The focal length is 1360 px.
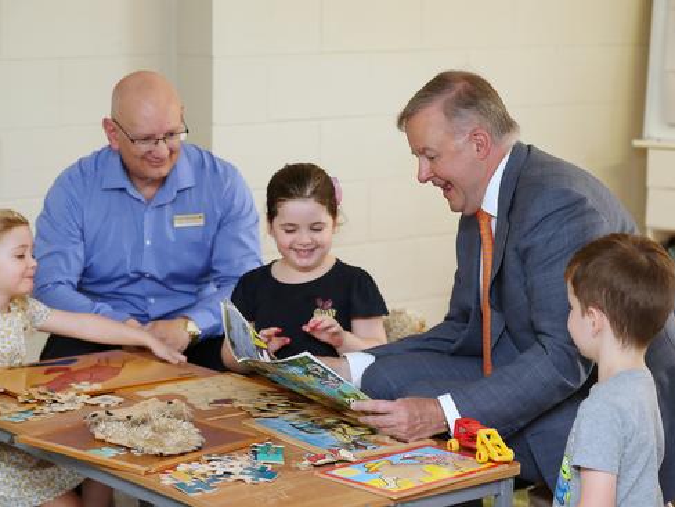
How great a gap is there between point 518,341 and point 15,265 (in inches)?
47.1

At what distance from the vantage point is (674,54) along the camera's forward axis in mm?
5612

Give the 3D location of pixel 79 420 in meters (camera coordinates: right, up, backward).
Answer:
(-0.51, -0.33, -2.70)

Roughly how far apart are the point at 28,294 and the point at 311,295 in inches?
28.0

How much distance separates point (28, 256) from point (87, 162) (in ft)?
2.14

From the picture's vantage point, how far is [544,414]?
2.83 meters

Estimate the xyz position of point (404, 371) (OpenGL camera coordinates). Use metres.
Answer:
(0.15, -0.27, -3.12)

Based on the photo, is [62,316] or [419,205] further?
[419,205]

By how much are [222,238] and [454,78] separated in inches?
44.6

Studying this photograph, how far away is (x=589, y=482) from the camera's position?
2431 millimetres

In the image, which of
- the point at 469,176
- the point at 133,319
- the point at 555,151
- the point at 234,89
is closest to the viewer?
the point at 469,176

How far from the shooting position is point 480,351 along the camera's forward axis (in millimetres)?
3130

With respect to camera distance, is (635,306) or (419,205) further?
(419,205)

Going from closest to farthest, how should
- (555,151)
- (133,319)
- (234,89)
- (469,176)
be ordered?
(469,176) < (133,319) < (234,89) < (555,151)

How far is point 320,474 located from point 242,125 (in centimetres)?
255

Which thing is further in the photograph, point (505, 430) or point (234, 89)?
point (234, 89)

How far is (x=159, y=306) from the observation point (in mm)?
3843

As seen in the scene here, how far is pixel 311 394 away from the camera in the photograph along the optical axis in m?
2.80

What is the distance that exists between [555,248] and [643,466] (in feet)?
1.66

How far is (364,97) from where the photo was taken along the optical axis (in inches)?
201

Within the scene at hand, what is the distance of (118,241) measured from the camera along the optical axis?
3786 mm

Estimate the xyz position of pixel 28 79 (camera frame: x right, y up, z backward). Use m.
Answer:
(-1.02, 0.57, -4.47)

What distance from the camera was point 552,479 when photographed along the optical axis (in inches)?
110
